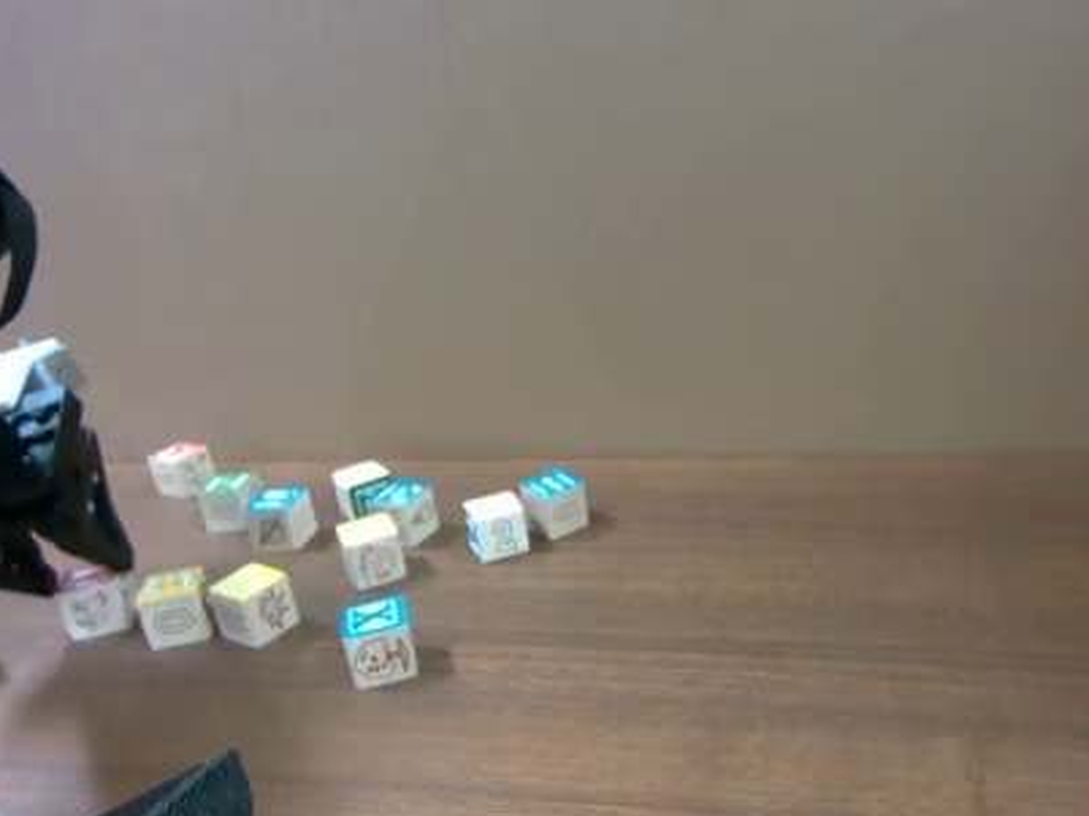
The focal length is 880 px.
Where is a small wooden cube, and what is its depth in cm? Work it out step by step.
Location: (372, 622)
Opposite edges: (369, 603), (389, 682)
Size in pixels = √((389 - 369)² + (682 - 603)²) = 81 px
Real size ≈ 3.9 cm
Depth = focal length · real size / size in pixels = 880 · 3.9 / 81 = 42.4 cm
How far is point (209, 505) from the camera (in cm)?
57.7
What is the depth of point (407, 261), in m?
0.611
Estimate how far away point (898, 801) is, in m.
0.335
